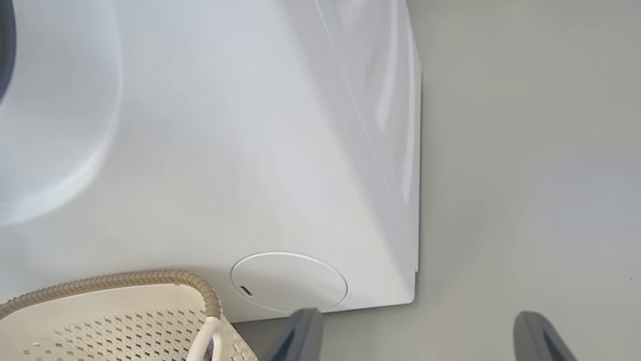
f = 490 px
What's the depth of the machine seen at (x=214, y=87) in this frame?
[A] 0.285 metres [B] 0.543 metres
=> A
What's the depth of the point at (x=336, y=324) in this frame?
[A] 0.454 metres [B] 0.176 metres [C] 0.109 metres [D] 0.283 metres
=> A
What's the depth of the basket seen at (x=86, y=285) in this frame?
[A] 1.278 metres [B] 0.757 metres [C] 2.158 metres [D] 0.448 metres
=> D
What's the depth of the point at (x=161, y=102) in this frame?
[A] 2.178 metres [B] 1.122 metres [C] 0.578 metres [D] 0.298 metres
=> D
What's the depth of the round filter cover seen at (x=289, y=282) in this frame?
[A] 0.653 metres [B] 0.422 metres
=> B
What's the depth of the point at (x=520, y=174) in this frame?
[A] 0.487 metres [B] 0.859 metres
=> A
